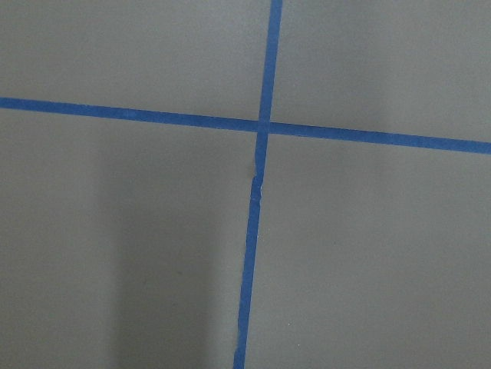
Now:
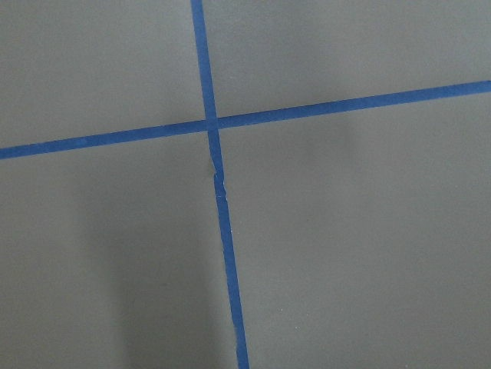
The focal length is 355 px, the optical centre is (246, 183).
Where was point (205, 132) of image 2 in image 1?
[255, 133]
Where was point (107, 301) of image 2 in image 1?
[119, 276]
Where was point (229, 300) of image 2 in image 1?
[239, 303]
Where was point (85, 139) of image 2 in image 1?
[135, 112]
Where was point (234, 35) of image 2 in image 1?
[306, 45]
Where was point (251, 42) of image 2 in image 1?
[321, 55]
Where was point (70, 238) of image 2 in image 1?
[97, 206]
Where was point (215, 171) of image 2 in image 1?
[255, 174]
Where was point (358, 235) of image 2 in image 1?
[381, 269]
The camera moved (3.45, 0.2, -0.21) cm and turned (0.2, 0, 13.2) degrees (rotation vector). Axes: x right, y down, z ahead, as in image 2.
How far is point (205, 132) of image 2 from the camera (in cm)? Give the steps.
Match in image 1: (255, 133)
Lens distortion: small
With the camera's turn undone = (255, 133) rotated by (-0.2, 0, -13.2) degrees = (243, 134)
Disparity in x = 243 - 205 = 38 px
Pixels from centre = 243 - 246 = -3 px
Depth = (focal length * move right - pixels from centre * move ahead) / disparity = (355 * 3.45 - (-3) * (-0.21)) / 38 = (1224.75 - 0.63) / 38 = 1224.12 / 38 = 32.2 cm
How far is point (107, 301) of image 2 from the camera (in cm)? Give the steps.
Match in image 1: (119, 276)
Lens distortion: small
With the camera's turn undone = (119, 276) rotated by (-0.2, 0, -13.2) degrees = (144, 304)
Disparity in x = 144 - 107 = 37 px
Pixels from centre = 144 - 246 = -102 px
Depth = (focal length * move right - pixels from centre * move ahead) / disparity = (355 * 3.45 - (-102) * (-0.21)) / 37 = (1224.75 - 21.42) / 37 = 1203.33 / 37 = 32.5 cm
